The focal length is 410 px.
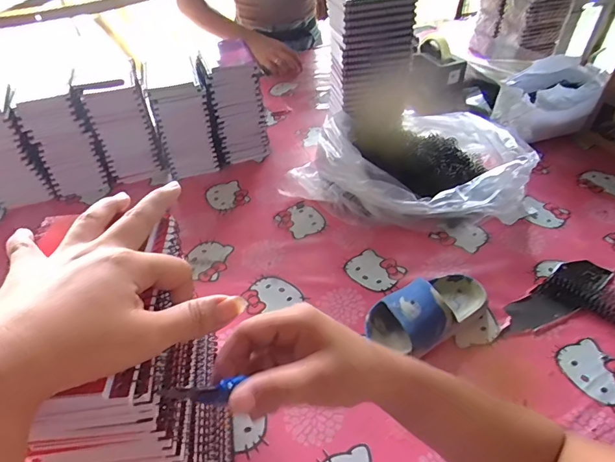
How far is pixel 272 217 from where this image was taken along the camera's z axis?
0.705 metres

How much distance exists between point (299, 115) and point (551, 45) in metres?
0.735

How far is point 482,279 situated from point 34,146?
2.462 ft

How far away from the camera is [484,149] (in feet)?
2.462

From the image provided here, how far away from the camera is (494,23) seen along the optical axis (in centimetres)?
118.8

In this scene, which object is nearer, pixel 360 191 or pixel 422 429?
pixel 422 429

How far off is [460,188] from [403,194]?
8.7 centimetres

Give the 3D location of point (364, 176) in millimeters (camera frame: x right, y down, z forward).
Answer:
(92, -88, 662)

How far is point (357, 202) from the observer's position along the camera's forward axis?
2.195 feet

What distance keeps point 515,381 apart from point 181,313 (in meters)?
0.423

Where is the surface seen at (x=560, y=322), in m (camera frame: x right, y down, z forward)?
(0.330, 0.120, 0.531)

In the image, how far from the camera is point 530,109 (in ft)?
2.629

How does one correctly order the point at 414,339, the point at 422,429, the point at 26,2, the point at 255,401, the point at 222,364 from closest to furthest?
the point at 255,401
the point at 222,364
the point at 422,429
the point at 414,339
the point at 26,2

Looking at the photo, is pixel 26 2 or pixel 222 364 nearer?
pixel 222 364

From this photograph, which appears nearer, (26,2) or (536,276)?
(536,276)

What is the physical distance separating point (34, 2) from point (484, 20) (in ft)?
4.971

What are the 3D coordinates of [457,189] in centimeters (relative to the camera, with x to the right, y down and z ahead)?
(22.9, -6.3, 62.0)

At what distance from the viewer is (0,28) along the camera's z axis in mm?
1403

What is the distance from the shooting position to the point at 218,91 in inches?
28.68

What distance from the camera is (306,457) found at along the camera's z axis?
0.428 m

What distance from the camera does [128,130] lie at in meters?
0.726

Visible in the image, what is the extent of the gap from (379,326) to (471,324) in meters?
0.119

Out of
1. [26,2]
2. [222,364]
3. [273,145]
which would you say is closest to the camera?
[222,364]
